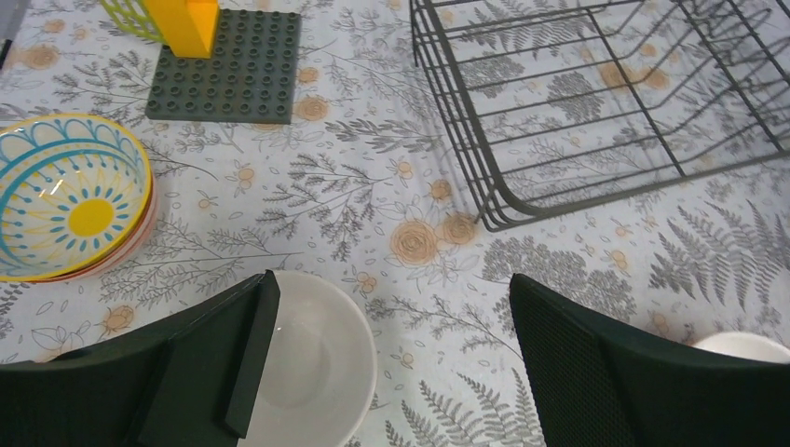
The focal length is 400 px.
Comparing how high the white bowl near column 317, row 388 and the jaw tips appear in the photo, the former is lower.
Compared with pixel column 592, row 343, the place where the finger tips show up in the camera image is higher.
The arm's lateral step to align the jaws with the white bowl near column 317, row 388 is 5.6 centimetres left.
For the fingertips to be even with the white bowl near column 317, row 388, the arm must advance 1.6 centimetres.
